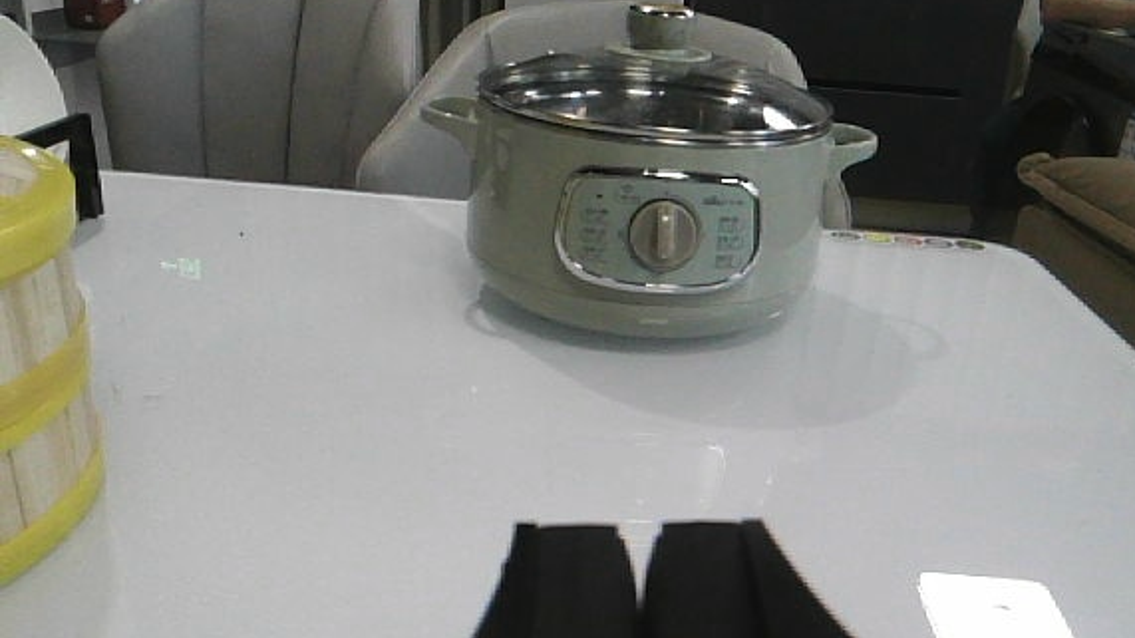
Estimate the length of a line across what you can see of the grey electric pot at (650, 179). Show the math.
Actual span ≈ 25.1 cm
Opposite edges: (481, 77), (802, 290)
Span in the image = √((802 - 481)² + (290 - 77)²) = 385 px
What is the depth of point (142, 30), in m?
1.41
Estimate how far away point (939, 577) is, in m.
0.43
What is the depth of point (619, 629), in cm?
9.8
